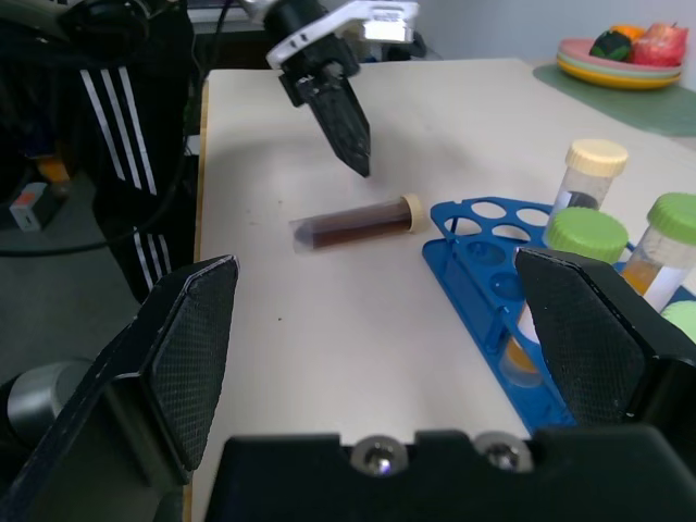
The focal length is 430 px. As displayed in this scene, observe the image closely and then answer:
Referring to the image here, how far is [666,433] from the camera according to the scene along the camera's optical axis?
6.3 centimetres

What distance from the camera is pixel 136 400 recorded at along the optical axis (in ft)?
0.200

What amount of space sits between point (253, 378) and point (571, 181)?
0.240 metres

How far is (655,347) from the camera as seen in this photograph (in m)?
0.061

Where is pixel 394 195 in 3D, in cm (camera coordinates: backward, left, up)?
(-43.9, -4.9, 6.6)

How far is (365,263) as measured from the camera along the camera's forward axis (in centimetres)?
35.9

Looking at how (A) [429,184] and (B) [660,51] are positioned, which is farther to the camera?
(B) [660,51]

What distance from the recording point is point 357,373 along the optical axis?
278mm

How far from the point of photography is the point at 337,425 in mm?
250

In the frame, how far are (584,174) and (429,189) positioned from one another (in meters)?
0.195

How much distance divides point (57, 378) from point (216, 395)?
376 mm

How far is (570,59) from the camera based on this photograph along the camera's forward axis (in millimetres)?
712

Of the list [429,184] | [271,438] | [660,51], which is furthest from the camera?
[660,51]

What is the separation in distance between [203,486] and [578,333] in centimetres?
21.2

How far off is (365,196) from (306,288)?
144mm

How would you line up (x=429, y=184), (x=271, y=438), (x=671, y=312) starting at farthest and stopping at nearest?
(x=429, y=184), (x=671, y=312), (x=271, y=438)

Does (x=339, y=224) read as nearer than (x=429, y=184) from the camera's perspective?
Yes

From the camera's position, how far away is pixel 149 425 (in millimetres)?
64

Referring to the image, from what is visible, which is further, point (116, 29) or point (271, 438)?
point (116, 29)

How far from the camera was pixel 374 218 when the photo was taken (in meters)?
0.366

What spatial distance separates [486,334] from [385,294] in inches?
3.29

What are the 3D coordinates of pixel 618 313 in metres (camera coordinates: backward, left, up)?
(-0.068, -0.043, -0.009)

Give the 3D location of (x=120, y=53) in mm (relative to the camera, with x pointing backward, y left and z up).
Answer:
(-424, 228, 208)
